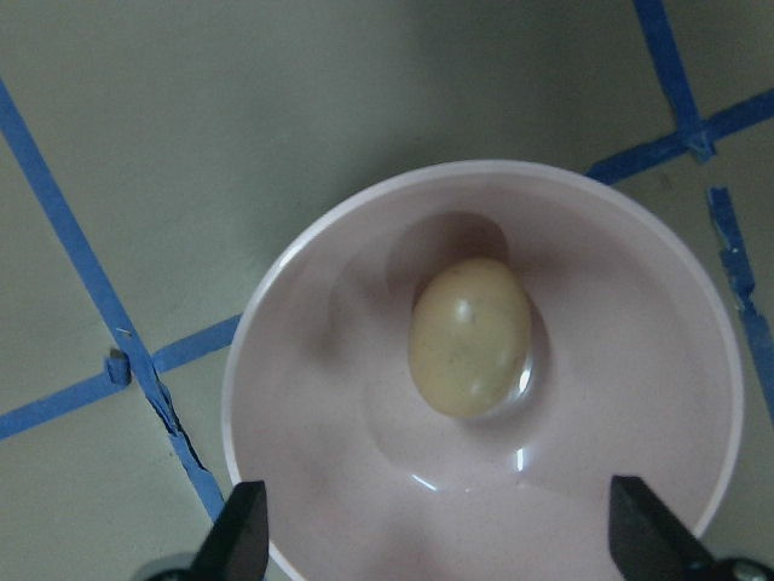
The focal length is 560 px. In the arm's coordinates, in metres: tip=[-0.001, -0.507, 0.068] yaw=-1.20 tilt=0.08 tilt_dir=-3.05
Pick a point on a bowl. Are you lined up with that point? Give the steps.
Bowl: pixel (388, 489)
Where the gripper would land: (424, 406)
Gap right in the picture ≈ -0.014 m
Gap up in the picture ≈ -0.029 m
Picture right, in the arm's axes = (cos(yaw), sin(yaw)) = (cos(-1.20), sin(-1.20)) = (0.362, -0.932)
Picture up, in the arm's axes = (-sin(yaw), cos(yaw)) = (0.932, 0.362)
Move = gap right · picture right + gap up · picture up = -0.014 · (0.362, -0.932) + (-0.029) · (0.932, 0.362) = (-0.032, 0.003) m
New position = tip + move = (-0.001, -0.507) + (-0.032, 0.003) = (-0.033, -0.504) m
Distance to move = √((-0.032)² + 0.003²) = 0.032 m
Lined up (within 0.02 m)? 0.032 ≥ 0.02, so no
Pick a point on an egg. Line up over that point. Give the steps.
Egg: pixel (472, 326)
Where the gripper would land: (424, 406)
Gap right in the picture ≈ 0.015 m
Gap up in the picture ≈ 0.040 m
Picture right, in the arm's axes = (cos(yaw), sin(yaw)) = (cos(-1.20), sin(-1.20)) = (0.362, -0.932)
Picture up, in the arm's axes = (-sin(yaw), cos(yaw)) = (0.932, 0.362)
Move = gap right · picture right + gap up · picture up = 0.015 · (0.362, -0.932) + 0.040 · (0.932, 0.362) = (0.043, 0.000) m
New position = tip + move = (-0.001, -0.507) + (0.043, 0.000) = (0.042, -0.507) m
Distance to move = √(0.043² + 0.000²) = 0.043 m
Lined up before the move (within 0.02 m)? 0.043 ≥ 0.02, so no
